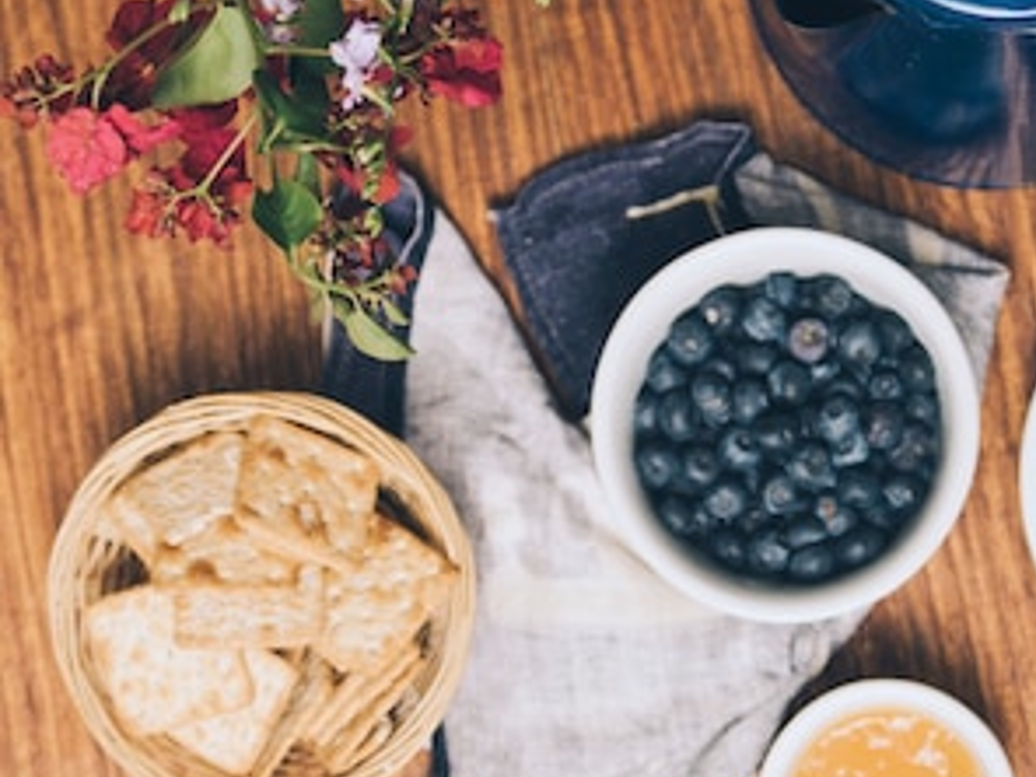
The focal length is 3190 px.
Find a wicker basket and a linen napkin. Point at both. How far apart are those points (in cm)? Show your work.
Wicker basket: at (120, 568), depth ≈ 101.9 cm
Linen napkin: at (561, 593), depth ≈ 103.4 cm
Difference in the image plane ≈ 14.0 cm
Depth difference = 103.4 - 101.9 = 1.5 cm
Total distance = √(difference in the image plane² + depth difference²) = √(14.0² + 1.5²) = 14.1 cm
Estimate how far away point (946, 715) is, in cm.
101.4
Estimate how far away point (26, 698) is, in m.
1.04
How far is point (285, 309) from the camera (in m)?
1.04
